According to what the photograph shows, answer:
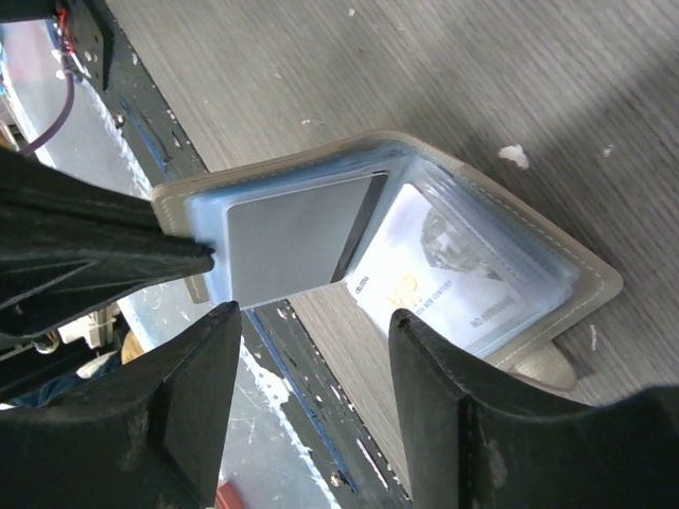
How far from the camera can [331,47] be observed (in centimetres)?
18.8

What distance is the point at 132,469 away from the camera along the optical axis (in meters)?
0.065

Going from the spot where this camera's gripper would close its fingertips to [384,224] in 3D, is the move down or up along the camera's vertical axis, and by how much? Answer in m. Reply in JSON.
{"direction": "up", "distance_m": 0.031}

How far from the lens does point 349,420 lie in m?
0.306

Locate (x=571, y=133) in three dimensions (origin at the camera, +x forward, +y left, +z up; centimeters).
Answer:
(13.2, -6.6, 3.4)

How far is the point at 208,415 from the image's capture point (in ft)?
0.358

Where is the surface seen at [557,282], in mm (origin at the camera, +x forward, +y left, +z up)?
(139, -65, -8)

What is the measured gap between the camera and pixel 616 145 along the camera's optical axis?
4.92 inches

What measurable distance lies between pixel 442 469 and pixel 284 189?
8.5 centimetres

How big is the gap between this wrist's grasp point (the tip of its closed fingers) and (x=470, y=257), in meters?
0.055

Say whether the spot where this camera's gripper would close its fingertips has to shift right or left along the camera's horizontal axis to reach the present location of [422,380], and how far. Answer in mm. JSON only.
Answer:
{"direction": "right", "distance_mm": 27}

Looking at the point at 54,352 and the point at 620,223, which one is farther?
the point at 54,352

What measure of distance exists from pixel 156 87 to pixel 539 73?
11.18 inches

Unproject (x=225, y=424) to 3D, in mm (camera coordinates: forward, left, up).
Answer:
(129, 33, -49)

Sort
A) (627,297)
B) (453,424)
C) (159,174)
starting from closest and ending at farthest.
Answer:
(453,424) < (627,297) < (159,174)

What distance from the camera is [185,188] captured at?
0.128 m

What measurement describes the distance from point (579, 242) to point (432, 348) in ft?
0.225

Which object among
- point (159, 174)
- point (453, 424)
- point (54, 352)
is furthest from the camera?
point (54, 352)

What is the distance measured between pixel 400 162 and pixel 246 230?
54 millimetres

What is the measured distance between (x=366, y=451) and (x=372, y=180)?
0.222 m

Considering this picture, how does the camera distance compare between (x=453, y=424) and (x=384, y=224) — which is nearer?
(x=453, y=424)

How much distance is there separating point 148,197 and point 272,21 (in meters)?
0.273

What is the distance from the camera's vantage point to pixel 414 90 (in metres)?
0.166

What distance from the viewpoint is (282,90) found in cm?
22.3

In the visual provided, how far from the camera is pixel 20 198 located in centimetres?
12.9

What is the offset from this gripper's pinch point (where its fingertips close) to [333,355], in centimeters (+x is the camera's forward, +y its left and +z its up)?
(14.0, -0.5, -4.4)

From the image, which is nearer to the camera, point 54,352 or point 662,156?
point 662,156
